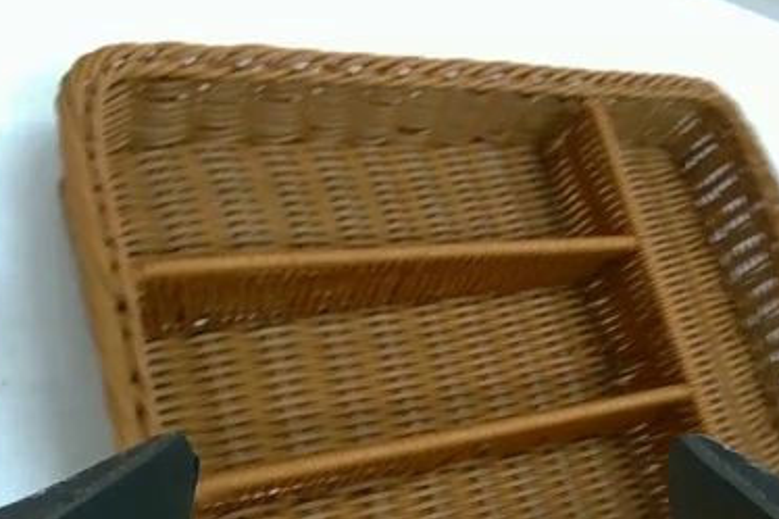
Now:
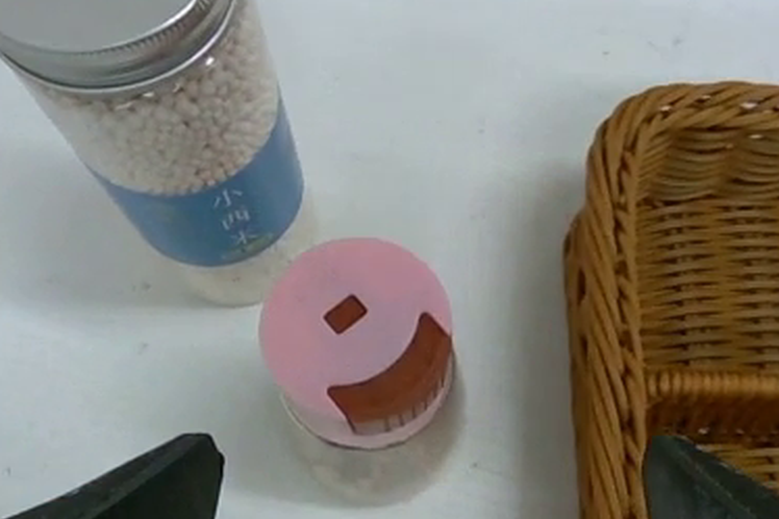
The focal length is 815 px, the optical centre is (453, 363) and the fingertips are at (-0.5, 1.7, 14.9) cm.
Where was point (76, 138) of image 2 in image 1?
out of view
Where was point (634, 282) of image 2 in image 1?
[110, 197]
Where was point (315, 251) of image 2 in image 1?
out of view
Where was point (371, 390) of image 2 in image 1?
out of view
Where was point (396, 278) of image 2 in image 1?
out of view
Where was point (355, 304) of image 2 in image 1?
out of view
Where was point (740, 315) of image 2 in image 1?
[223, 233]
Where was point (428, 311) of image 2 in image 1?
out of view
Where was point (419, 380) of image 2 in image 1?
out of view
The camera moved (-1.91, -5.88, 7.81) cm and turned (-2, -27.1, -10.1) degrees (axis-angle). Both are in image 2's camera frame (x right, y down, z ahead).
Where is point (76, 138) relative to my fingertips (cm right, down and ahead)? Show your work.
In image 1: out of view, so can't triangulate
Depth by eye: about 19.3 cm
Right of the camera = (x - centre x) * depth / focal length = (76 - 453) * 19.3 / 815 = -8.9 cm
Down from the camera = (y - centre y) * depth / focal length = (138 - 363) * 19.3 / 815 = -5.3 cm
Offset = (right, down, depth) - fingertips = (-8.9, -5.3, 19.3) - (-0.5, 1.7, 14.9) = (-8.4, -7.0, 4.4) cm
Between the fingers? no
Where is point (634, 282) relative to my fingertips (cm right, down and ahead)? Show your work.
In image 1: (110, 197)
Lens distortion: small
Without the rotation = (110, 197) rotated by (2, 27.1, 10.1) degrees = (545, 158)
Disparity in y = 158 - 282 = -124 px
Pixels from centre = 158 - 363 = -205 px
Depth = (focal length * move down - pixels from centre * move ahead) / disparity = (815 * (-5.88) - (-205) * 7.81) / (-124) = (-4792.2 - (-1601.05)) / (-124) = -3191.15 / (-124) = 25.7 cm
Right of the camera = (x - centre x) * depth / focal length = (634 - 453) * 25.7 / 815 = 5.7 cm
Down from the camera = (y - centre y) * depth / focal length = (282 - 363) * 25.7 / 815 = -2.6 cm
Offset = (right, down, depth) - fingertips = (5.7, -2.6, 25.7) - (-0.5, 1.7, 14.9) = (6.2, -4.3, 10.8) cm
Between the fingers? no
